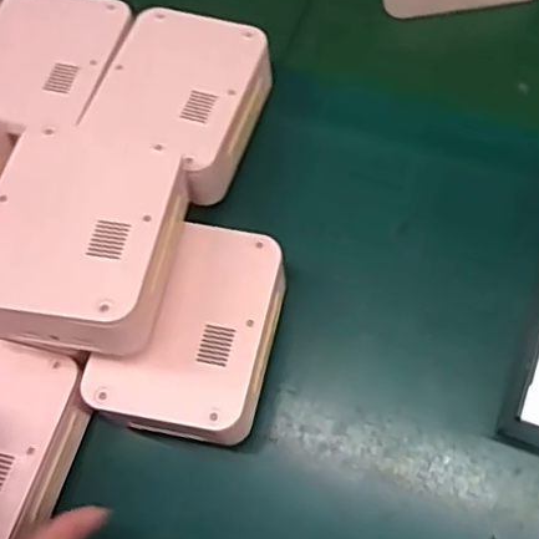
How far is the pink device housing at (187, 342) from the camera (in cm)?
45.6
